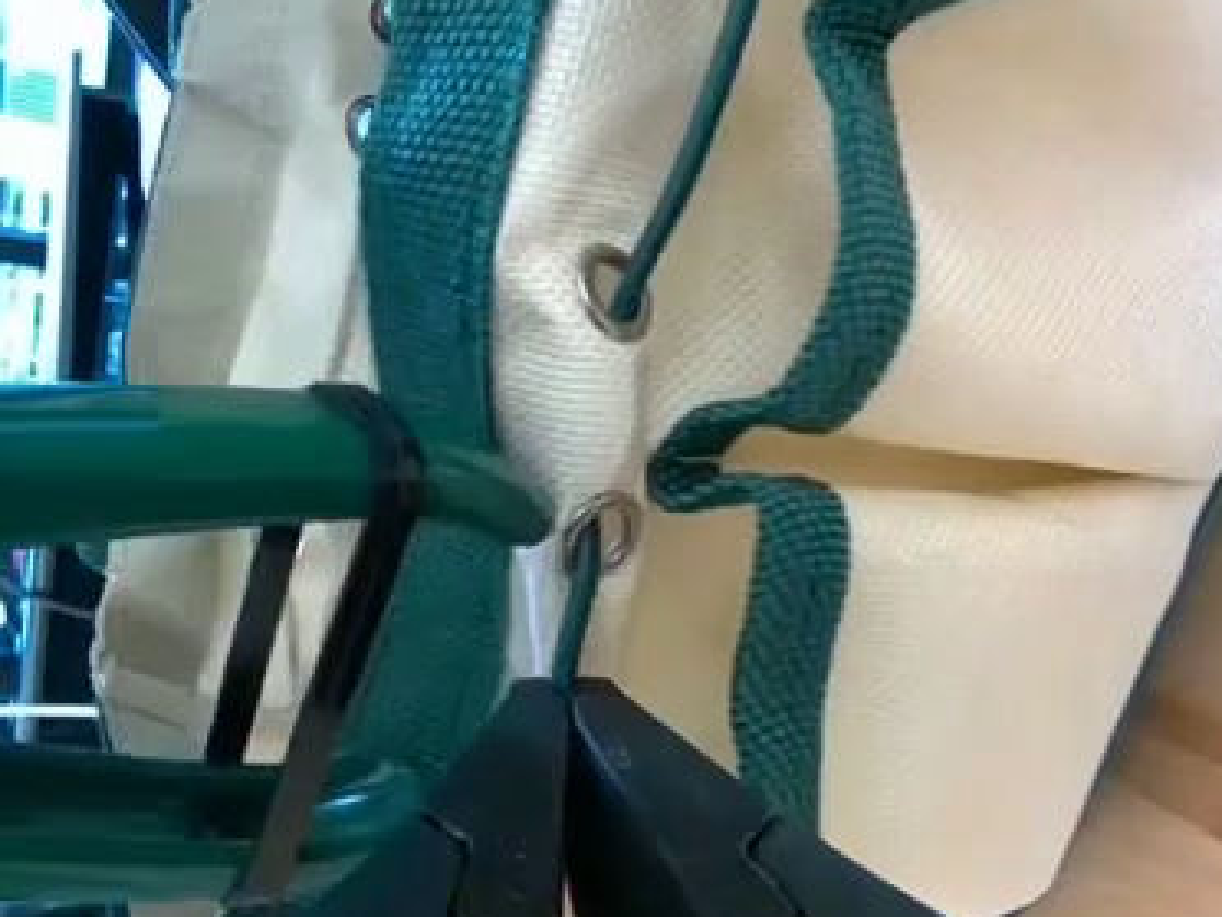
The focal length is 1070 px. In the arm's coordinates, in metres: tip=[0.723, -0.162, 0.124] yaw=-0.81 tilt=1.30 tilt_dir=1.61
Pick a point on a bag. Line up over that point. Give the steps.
Bag: at (816, 244)
Where the gripper would land: (847, 743)
Gap right in the image ≈ 0.026 m, after correcting for the viewing angle (in raw pixels, the point is left of the landing spot)
Gap up in the image ≈ 0.045 m
Image right, in the arm's axes = (cos(yaw), sin(yaw)) = (cos(-0.81), sin(-0.81)) = (0.689, -0.724)
Image up, in the arm's axes = (-sin(yaw), cos(yaw)) = (0.724, 0.689)
Move = gap right × image right + gap up × image up = 0.026 × (0.689, -0.724) + 0.045 × (0.724, 0.689) = (0.050, 0.012) m
Goal = tip + move = (0.723, -0.162) + (0.050, 0.012) = (0.773, -0.150) m
Distance to move = √(0.050² + 0.012²) = 0.051 m
Lined up already (within 0.02 m)? 0.051 ≥ 0.02, so no
